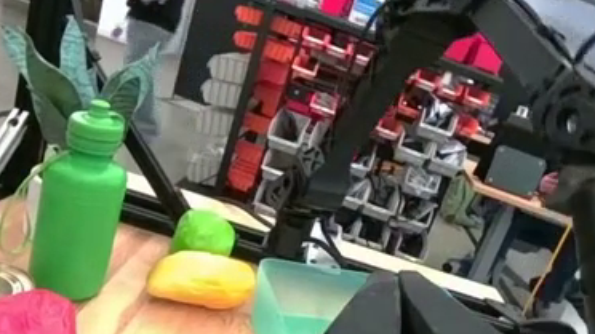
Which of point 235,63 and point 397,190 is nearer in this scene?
point 397,190

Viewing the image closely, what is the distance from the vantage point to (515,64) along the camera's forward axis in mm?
407

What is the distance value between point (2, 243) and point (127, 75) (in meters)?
0.23

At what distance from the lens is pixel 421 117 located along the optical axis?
7.399 feet

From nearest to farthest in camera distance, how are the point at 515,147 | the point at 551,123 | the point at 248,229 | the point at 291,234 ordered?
the point at 551,123, the point at 291,234, the point at 248,229, the point at 515,147

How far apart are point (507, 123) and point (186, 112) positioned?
222.4 centimetres

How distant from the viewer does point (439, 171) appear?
227.1 centimetres

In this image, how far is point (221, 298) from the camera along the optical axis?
22.00 inches

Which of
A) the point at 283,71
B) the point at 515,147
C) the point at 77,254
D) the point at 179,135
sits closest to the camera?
the point at 77,254

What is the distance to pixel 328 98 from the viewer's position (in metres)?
2.60

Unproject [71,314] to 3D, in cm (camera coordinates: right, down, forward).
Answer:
(-17.4, 11.4, 40.8)

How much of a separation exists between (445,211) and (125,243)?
2107 millimetres

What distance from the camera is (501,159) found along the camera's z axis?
87.31 inches

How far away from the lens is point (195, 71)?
3.50 m

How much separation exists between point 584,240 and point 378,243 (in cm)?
210.9

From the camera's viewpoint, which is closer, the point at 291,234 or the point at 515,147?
the point at 291,234

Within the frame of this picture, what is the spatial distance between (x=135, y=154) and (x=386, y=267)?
1.334ft

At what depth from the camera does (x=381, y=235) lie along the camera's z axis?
2.38 metres

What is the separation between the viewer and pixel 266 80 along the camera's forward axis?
2.73 meters

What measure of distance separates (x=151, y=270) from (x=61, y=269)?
0.09 m

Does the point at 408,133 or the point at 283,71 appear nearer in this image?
the point at 408,133

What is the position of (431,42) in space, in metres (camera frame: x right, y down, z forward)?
(0.140, -0.129, 0.538)

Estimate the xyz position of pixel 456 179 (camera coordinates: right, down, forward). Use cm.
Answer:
(78.7, 6.4, 249.4)
